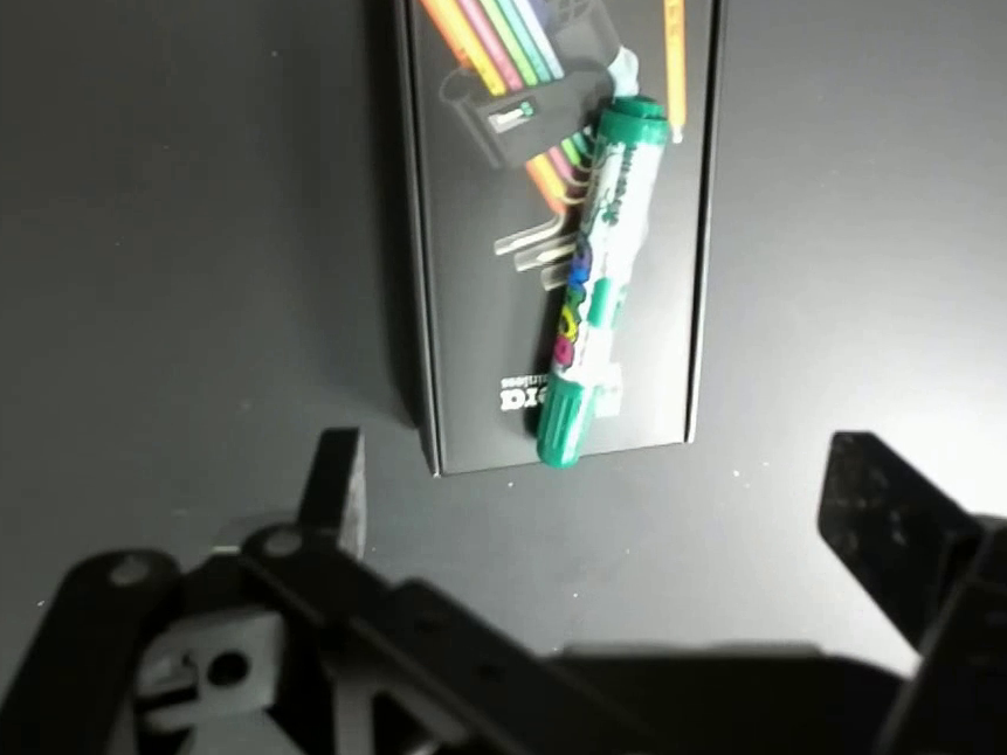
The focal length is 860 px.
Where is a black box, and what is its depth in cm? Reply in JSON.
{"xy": [523, 52], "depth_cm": 24.5}
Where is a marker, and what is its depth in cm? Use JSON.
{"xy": [633, 122], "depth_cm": 24.1}
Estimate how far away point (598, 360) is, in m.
0.27
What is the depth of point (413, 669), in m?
0.09
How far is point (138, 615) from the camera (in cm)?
9.9
